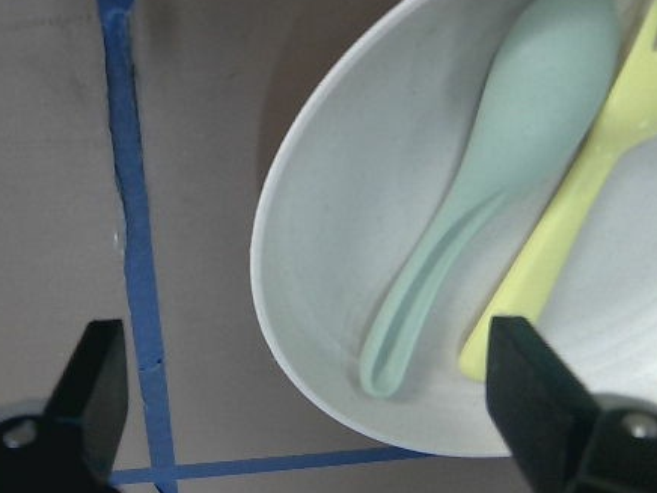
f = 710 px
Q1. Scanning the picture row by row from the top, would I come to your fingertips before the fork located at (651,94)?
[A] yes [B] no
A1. B

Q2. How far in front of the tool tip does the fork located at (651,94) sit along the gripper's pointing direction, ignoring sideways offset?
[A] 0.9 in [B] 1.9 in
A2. B

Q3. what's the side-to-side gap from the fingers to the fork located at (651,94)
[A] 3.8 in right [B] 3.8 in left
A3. A

